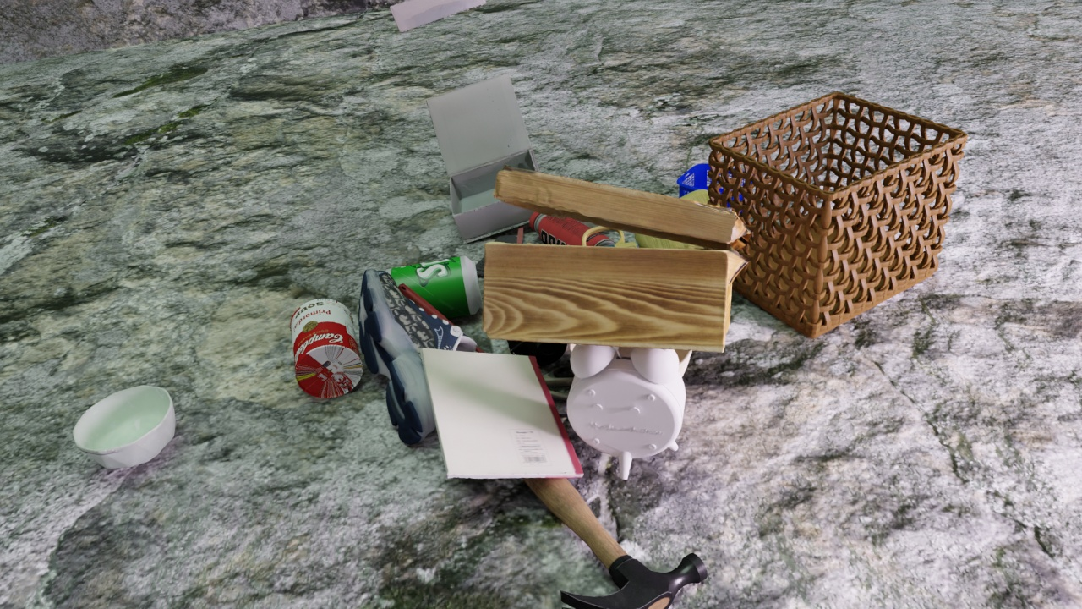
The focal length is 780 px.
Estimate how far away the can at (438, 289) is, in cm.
113.5
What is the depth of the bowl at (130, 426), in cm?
97.2
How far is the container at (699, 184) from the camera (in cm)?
131.1
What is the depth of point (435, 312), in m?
1.049
